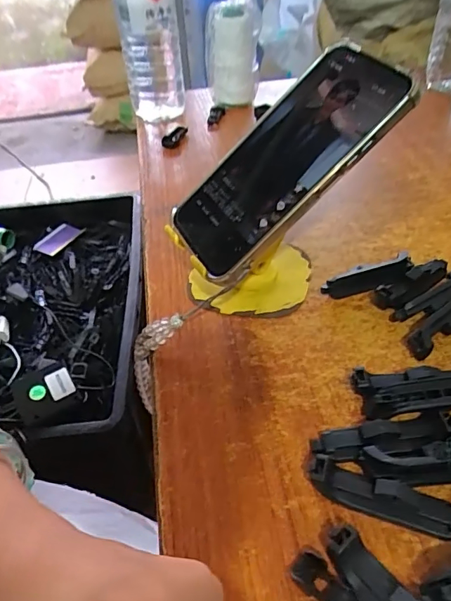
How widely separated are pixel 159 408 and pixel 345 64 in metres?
0.25

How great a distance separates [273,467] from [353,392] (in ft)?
0.23

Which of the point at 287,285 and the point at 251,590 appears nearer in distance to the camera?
the point at 251,590

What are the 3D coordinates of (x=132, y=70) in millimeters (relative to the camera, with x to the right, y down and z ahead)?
(-111, -275, 557)

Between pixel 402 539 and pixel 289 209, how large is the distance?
0.18m

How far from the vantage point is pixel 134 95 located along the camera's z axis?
0.57m

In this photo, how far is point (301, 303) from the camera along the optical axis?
13.43 inches

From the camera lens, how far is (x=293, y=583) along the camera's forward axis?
0.21 meters

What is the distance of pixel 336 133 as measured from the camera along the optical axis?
0.28 meters

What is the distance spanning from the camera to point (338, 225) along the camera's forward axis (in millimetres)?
408

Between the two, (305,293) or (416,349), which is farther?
(305,293)

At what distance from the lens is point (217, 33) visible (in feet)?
1.85

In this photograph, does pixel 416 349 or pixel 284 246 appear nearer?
pixel 416 349

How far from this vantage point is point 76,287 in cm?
89.0

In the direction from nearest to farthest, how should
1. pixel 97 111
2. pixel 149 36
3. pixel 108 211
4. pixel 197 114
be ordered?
pixel 149 36, pixel 197 114, pixel 108 211, pixel 97 111

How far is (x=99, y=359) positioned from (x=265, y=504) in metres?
0.56

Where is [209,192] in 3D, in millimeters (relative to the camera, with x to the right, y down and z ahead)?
(-11, -75, 324)

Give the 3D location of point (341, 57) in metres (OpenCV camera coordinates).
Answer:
(0.077, -0.162, 0.309)

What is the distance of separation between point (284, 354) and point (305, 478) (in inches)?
3.29

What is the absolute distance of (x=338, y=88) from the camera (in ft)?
0.98

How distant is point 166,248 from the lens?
393 mm

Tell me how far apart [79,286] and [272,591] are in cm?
75.9

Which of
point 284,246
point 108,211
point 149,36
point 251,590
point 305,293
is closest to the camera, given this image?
point 251,590
